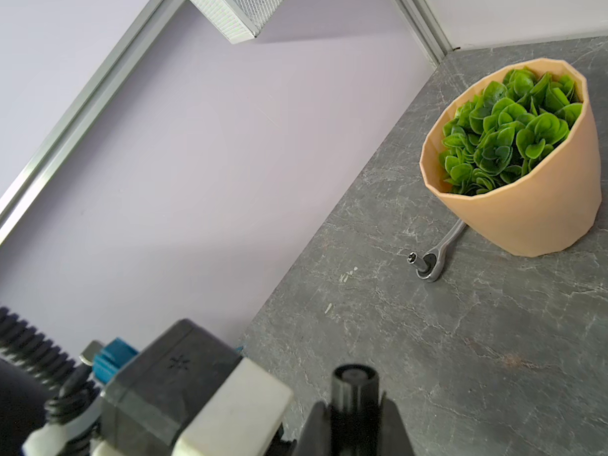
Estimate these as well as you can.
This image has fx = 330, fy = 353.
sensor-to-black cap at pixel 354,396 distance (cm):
8
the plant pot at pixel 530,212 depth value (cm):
24
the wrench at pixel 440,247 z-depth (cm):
38
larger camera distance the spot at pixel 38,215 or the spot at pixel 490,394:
spot at pixel 38,215
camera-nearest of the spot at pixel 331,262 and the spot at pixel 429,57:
spot at pixel 331,262
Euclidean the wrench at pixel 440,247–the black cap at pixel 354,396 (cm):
33
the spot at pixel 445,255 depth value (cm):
38
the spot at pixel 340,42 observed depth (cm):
59
